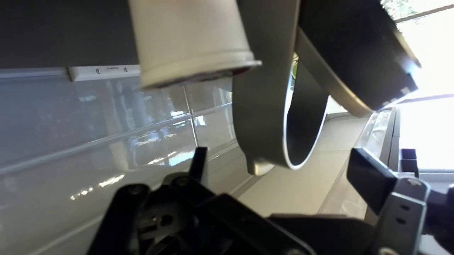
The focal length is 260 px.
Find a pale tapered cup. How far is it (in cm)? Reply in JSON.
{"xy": [194, 39], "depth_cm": 8.3}
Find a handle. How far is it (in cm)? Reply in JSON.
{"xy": [264, 120], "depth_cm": 14.4}
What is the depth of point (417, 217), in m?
0.09
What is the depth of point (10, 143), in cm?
29.2
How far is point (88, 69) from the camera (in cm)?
36.6
